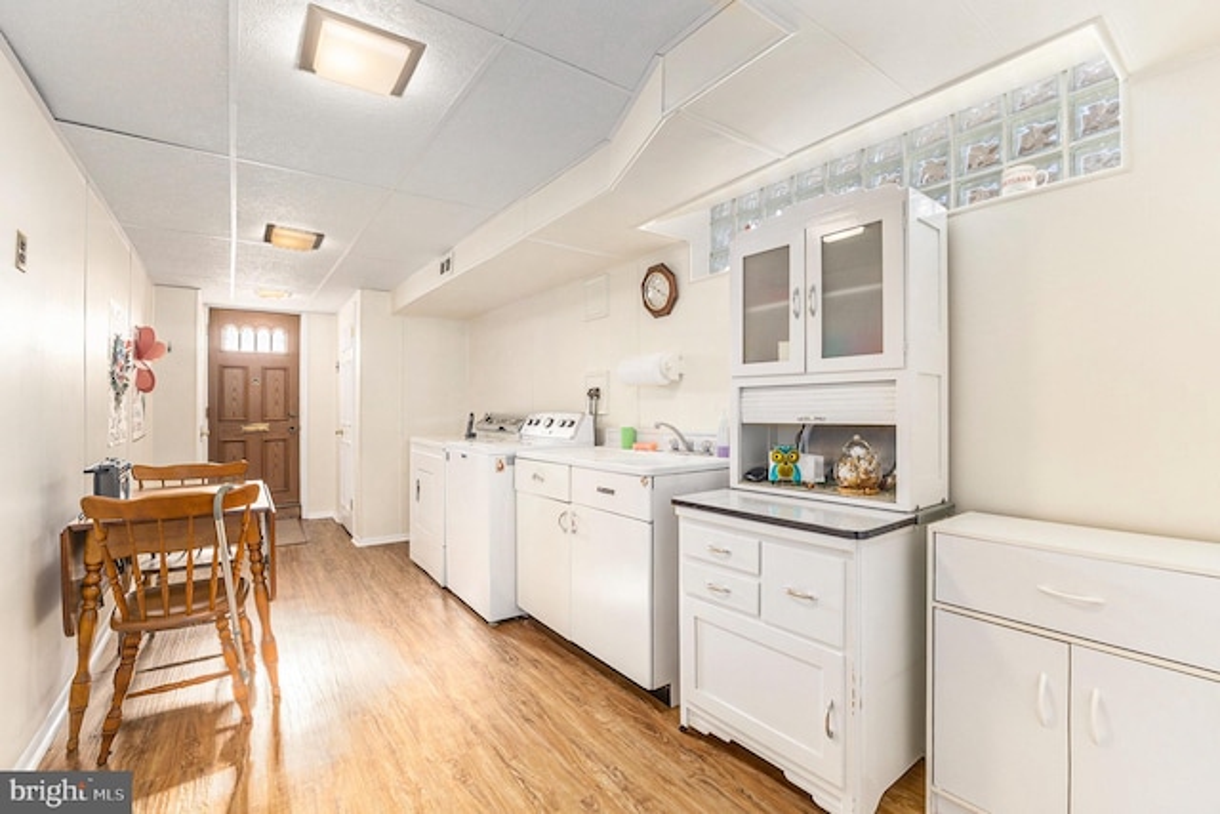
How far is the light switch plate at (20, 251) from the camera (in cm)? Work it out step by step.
Edge pixels: (22, 230), (20, 272)
Real span ~ 13.5 cm
Span in the image = sqrt((22 - 20)**2 + (272 - 230)**2) = 42 px
Focal length ~ 560 px
Distance = focal length * real span / span in the image = 560 * 13.5 / 42 = 180.0 cm
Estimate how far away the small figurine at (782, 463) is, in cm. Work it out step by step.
Edge pixels: (784, 444), (784, 483)
Real span ~ 15.8 cm
Span in the image = 483 - 444 = 39 px
Distance = focal length * real span / span in the image = 560 * 15.8 / 39 = 226.9 cm
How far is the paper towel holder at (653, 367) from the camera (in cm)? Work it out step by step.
Edge pixels: (616, 369), (683, 369)
Real span ~ 36.5 cm
Span in the image = 683 - 616 = 67 px
Distance = focal length * real span / span in the image = 560 * 36.5 / 67 = 305.1 cm
